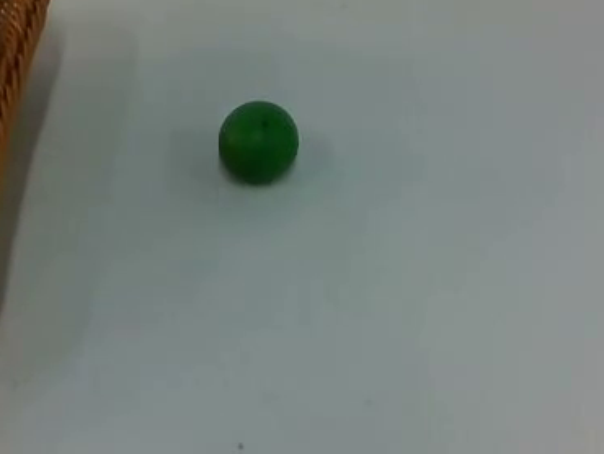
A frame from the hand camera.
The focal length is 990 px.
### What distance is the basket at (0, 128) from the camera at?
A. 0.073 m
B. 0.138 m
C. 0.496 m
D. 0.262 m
C. 0.496 m

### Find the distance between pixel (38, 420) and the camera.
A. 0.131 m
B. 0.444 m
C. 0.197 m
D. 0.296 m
B. 0.444 m

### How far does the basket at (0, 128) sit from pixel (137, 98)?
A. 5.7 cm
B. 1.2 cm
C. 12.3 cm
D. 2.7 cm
C. 12.3 cm

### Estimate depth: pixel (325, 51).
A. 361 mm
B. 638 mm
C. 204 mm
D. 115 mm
B. 638 mm

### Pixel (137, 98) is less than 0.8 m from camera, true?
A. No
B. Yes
B. Yes

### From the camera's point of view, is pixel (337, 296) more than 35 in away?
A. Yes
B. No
B. No

